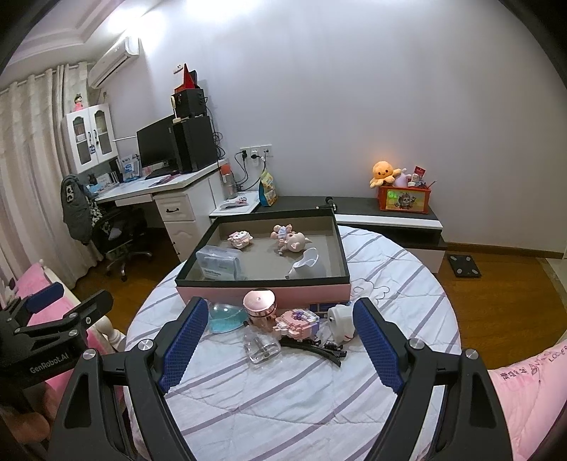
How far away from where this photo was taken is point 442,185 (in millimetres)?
1170

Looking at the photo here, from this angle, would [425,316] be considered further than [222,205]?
No

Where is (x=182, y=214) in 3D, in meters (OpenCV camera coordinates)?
(-0.607, -0.180, 1.270)

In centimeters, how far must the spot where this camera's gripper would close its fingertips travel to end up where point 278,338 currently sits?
17.1

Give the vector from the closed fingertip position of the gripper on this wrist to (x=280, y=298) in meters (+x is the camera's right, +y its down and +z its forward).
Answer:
(0.001, 0.046, 0.188)

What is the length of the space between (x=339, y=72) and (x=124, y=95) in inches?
81.00

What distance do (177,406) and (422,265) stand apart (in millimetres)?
466

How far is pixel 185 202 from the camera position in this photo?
47.74 inches

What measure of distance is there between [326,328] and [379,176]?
1.148 metres

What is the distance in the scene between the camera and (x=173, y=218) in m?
1.303

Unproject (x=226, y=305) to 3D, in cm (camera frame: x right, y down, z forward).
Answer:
(-8.2, 9.7, 32.8)

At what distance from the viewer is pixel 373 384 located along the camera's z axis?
20.0 centimetres

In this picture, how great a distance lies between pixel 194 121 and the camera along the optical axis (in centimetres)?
119.8

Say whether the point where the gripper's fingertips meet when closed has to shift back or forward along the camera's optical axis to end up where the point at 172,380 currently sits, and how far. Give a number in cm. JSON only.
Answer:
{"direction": "back", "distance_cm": 6.3}

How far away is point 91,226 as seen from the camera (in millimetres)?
1278

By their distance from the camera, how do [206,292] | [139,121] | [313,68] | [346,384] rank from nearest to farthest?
[346,384] < [206,292] < [313,68] < [139,121]

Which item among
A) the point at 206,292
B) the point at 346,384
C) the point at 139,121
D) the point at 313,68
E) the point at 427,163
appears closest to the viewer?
the point at 346,384

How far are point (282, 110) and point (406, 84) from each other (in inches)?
33.16

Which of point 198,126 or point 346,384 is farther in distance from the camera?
point 198,126

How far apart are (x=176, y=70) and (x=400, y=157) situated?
1621mm

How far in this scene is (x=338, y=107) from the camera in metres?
1.144

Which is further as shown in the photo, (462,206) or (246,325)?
(462,206)

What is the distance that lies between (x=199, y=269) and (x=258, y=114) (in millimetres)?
1293

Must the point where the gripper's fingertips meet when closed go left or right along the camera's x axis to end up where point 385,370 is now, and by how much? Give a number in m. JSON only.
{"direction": "right", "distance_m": 0.041}

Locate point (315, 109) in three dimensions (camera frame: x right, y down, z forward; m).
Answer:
(0.229, -0.849, 1.196)

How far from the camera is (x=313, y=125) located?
4.132 ft

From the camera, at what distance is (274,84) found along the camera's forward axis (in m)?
1.159
